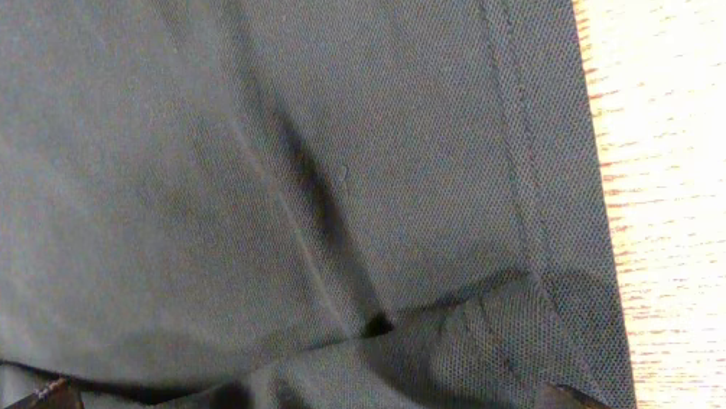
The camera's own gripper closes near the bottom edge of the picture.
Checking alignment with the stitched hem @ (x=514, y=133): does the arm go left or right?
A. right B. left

A

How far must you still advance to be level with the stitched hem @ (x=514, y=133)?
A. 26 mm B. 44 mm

B

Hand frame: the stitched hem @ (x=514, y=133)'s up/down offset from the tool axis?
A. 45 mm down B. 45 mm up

B

